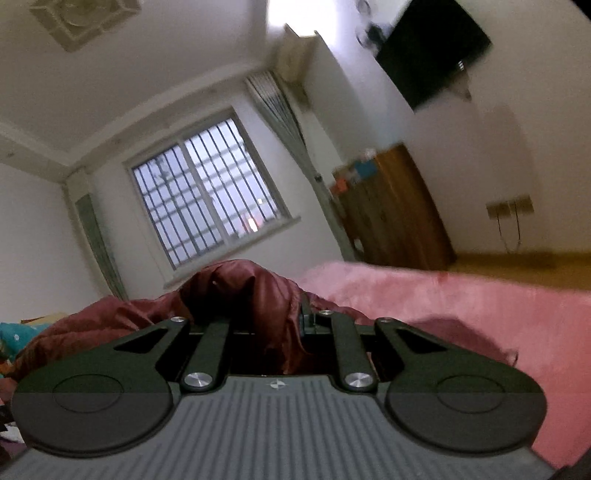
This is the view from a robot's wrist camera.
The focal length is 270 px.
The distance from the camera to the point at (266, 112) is 2.48 metres.
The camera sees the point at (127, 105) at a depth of 2.01 metres.
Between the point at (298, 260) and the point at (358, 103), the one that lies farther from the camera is the point at (298, 260).
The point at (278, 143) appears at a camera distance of 2.60 metres.
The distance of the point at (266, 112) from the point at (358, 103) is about 1.02 metres.
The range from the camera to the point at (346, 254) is 2.61 metres.
